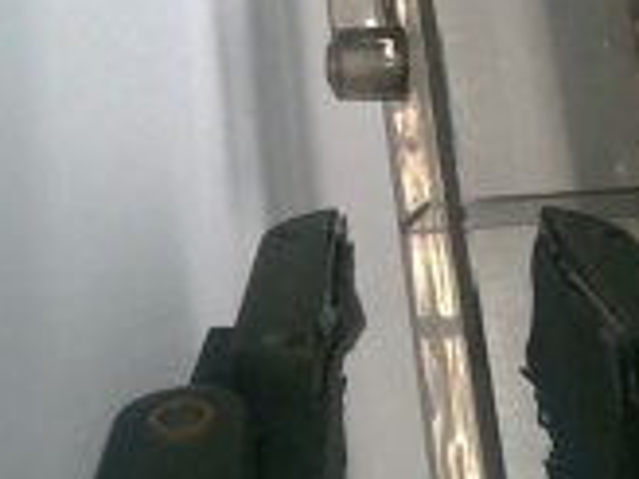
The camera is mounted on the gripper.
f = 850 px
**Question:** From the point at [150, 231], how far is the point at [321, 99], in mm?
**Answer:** 44 millimeters

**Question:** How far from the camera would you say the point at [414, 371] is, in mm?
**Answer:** 168 millimeters

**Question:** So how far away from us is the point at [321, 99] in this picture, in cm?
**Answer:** 18 centimeters

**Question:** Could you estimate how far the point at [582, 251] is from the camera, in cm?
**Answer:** 9 centimeters

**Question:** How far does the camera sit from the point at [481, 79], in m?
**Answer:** 0.18 meters

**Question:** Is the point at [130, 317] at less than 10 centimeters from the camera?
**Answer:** No

